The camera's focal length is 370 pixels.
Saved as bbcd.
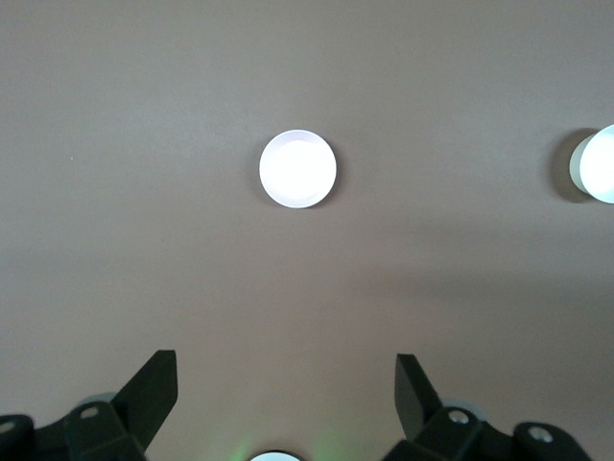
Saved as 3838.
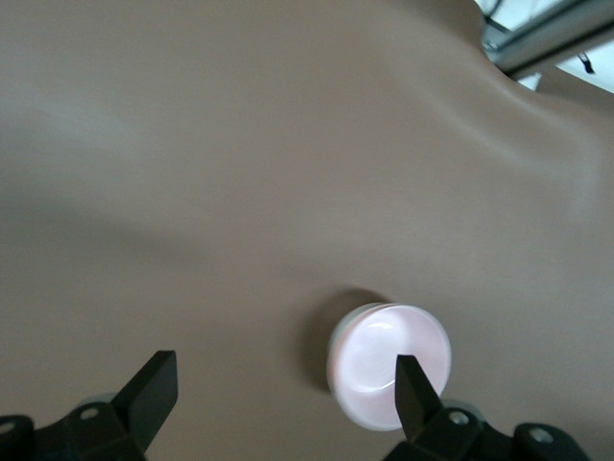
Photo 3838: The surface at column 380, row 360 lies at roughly 14.2 in from the camera.
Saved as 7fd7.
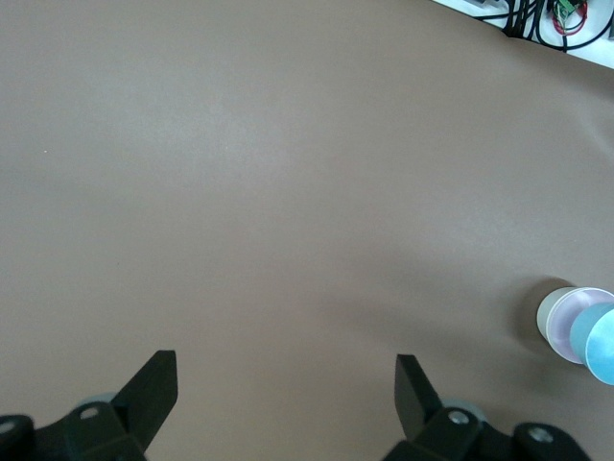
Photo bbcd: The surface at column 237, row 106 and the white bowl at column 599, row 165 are 22.4 in apart.
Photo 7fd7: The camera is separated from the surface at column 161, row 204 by 23.0 in.
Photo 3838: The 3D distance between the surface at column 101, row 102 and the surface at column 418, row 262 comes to 13.4 in.
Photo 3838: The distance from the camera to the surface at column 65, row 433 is 3.8 in.
